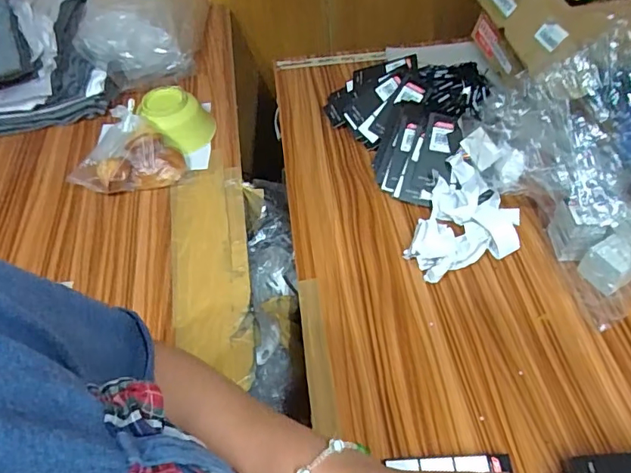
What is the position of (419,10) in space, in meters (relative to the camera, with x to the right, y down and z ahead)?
(0.286, -0.620, 1.367)

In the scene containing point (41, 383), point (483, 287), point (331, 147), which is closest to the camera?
point (41, 383)

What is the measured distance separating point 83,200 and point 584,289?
70.5 centimetres

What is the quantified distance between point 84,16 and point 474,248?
2.510 feet

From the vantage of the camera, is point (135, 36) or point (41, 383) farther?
point (135, 36)

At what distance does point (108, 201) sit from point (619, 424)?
28.52 inches

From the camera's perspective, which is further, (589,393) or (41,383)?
(589,393)

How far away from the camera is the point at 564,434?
1.670ft

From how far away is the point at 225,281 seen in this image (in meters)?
0.647

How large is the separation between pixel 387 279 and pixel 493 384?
17.1cm

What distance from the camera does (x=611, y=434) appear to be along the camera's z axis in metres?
0.508

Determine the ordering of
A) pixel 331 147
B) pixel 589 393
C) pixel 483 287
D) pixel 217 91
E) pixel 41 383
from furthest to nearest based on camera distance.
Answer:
1. pixel 217 91
2. pixel 331 147
3. pixel 483 287
4. pixel 589 393
5. pixel 41 383

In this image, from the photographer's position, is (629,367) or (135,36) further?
(135,36)

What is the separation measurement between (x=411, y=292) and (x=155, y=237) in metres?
0.377

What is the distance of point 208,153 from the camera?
794 mm

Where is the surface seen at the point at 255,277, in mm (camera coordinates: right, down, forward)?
(-86, 59, 710)

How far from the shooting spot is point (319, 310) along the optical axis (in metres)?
0.619

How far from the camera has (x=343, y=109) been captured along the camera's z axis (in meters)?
0.815

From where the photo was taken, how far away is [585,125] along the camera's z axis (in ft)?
1.874

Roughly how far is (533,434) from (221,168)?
1.821ft

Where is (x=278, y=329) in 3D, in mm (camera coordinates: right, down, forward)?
(-51, 128, 690)

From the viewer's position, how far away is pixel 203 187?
0.758 meters

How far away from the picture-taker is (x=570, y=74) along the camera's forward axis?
1.920 feet
